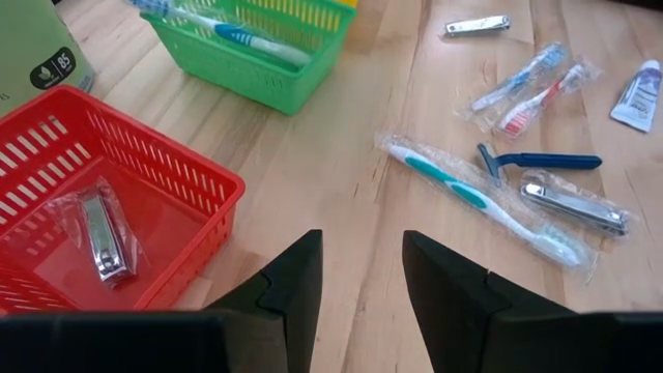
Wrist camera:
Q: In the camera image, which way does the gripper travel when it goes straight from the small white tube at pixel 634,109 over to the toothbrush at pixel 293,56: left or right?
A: Left
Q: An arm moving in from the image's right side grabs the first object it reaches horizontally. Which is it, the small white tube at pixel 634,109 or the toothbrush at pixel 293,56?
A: The small white tube
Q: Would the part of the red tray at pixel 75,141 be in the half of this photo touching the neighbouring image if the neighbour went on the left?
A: Yes
